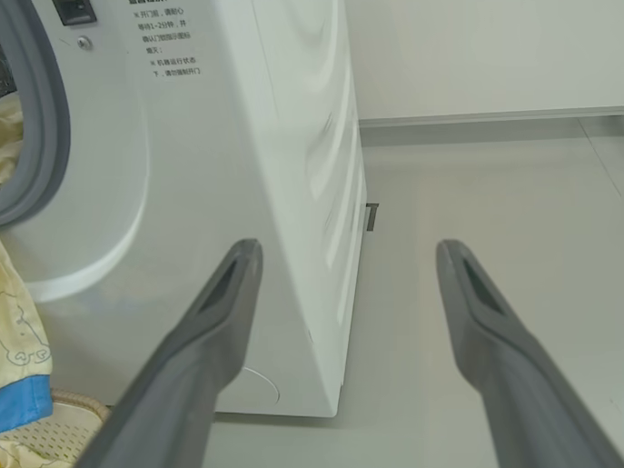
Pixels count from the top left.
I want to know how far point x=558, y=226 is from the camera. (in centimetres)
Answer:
66.7 centimetres.
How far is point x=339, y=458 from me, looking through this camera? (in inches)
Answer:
17.3 inches.
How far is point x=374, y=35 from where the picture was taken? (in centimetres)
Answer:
77.7 centimetres.
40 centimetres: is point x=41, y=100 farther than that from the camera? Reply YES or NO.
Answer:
NO.
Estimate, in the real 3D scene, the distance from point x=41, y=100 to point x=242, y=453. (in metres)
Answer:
0.373 metres.
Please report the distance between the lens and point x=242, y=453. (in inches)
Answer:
18.2 inches.
